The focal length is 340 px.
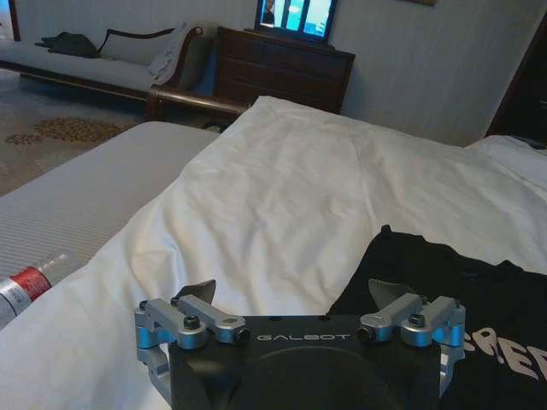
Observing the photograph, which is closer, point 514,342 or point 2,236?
point 514,342

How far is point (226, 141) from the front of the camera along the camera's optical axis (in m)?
0.968

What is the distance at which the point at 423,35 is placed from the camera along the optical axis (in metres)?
3.015

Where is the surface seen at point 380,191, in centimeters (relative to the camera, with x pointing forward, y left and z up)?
(78.1, -24.5, 4.3)

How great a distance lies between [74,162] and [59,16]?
3124 millimetres

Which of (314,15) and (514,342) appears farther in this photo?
(314,15)

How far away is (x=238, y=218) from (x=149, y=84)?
101.48 inches

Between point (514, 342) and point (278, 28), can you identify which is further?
point (278, 28)

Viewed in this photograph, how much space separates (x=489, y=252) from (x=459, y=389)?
37.3 cm

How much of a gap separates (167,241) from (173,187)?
209 millimetres

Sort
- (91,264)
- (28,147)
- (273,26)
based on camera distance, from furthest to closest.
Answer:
1. (273,26)
2. (28,147)
3. (91,264)

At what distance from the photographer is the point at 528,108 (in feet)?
9.877

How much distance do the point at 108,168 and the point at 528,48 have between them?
354.4 cm

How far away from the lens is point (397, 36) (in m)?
3.035

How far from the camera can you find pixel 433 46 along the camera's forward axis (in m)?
3.046

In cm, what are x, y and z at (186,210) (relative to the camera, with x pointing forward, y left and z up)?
(55.0, 14.4, -0.1)

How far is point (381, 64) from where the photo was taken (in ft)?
10.335

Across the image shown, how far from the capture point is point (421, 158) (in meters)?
1.115

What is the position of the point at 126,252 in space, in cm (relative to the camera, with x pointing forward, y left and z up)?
(43.1, 19.0, -5.4)

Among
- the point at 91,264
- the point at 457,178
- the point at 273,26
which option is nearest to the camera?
the point at 91,264

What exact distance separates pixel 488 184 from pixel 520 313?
0.616 meters

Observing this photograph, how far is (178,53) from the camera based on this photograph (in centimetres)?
261.0

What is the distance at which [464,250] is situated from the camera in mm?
616
